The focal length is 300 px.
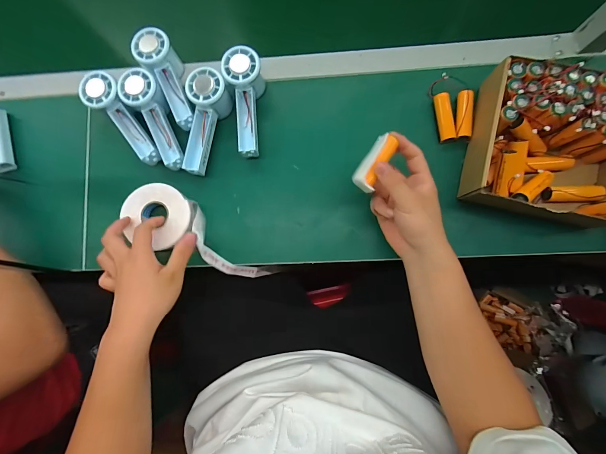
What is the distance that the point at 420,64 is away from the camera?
0.484 meters

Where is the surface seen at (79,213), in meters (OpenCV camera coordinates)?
(-0.368, -0.022, 0.487)

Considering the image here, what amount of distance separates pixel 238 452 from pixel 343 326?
0.429 metres

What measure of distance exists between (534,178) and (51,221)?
751 mm

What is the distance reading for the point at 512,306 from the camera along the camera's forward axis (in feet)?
3.208

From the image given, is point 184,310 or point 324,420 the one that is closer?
point 324,420

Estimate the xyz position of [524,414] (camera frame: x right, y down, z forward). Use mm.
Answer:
(252, 213, 336)

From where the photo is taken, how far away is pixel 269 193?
47.1cm

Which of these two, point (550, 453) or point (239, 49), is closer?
point (550, 453)

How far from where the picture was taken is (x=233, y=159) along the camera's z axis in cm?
47.4

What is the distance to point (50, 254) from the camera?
1.544ft

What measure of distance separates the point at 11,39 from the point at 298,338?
98.5cm

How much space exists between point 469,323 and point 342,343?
1.213 ft

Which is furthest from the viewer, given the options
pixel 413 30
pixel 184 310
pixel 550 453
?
pixel 413 30

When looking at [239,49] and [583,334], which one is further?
[583,334]

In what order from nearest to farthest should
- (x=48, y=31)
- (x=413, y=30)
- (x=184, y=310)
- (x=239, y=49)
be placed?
(x=239, y=49) → (x=184, y=310) → (x=48, y=31) → (x=413, y=30)

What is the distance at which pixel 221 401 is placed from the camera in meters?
0.430

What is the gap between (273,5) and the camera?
103.4 cm

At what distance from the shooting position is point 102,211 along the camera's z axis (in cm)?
49.2

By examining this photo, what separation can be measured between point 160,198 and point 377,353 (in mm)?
526

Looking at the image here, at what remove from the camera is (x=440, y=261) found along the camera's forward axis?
0.355 metres

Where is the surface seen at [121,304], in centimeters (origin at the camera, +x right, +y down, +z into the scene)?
(-22.1, 9.4, 36.0)

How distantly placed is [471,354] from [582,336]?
2.410 feet
